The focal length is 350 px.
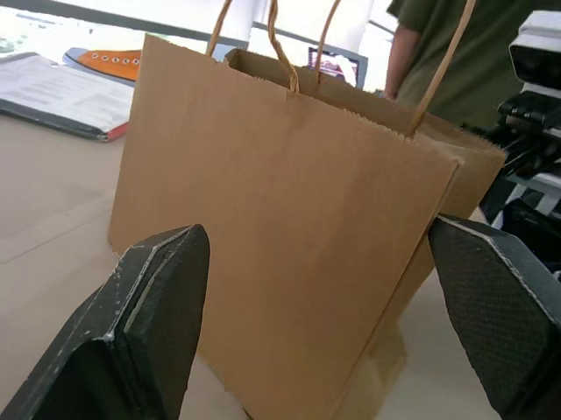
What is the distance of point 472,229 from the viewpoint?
82 millimetres

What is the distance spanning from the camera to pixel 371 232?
0.376 feet

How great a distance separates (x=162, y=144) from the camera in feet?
0.615

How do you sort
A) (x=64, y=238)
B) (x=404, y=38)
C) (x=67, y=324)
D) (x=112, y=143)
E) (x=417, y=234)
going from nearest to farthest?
1. (x=67, y=324)
2. (x=417, y=234)
3. (x=64, y=238)
4. (x=112, y=143)
5. (x=404, y=38)

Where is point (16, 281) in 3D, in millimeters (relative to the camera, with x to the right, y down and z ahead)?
(-153, 40, 198)

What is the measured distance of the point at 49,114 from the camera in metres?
0.399

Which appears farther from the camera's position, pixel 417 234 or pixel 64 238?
pixel 64 238

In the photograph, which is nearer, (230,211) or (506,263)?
(506,263)

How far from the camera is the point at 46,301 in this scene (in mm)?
191

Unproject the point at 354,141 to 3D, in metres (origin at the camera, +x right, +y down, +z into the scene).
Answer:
(0.024, -0.023, 0.115)

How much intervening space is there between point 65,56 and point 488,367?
76.6 centimetres

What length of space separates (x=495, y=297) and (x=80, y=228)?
270 millimetres

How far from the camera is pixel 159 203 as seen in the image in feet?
0.639

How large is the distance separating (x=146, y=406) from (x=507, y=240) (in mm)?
78

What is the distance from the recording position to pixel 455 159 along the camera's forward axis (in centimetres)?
9.3

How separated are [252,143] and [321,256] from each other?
0.180ft

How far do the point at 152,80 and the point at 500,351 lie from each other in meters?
0.192

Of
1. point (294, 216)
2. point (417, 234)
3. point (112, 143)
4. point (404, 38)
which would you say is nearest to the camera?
point (417, 234)

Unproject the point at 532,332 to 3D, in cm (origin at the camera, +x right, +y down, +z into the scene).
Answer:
(4.4, 2.1, 6.0)

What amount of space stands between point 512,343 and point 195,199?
140mm

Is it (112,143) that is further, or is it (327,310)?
(112,143)

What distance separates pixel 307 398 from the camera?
143 millimetres

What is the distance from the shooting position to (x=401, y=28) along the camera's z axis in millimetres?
1004
